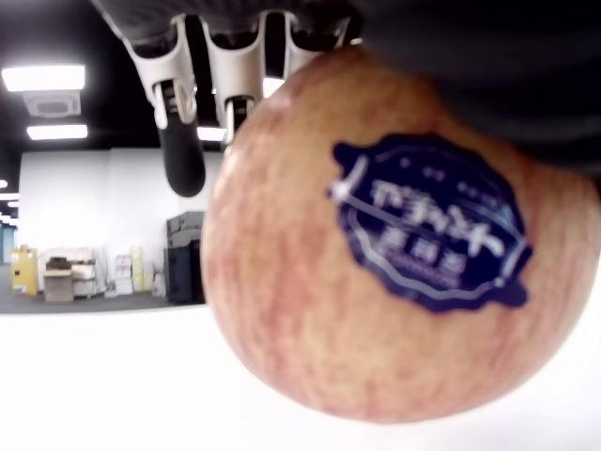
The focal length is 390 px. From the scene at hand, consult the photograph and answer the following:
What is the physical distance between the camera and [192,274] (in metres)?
5.351

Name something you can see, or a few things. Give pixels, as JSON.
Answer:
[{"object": "apple", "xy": [376, 255]}, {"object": "dark blue sticker", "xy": [429, 236]}]
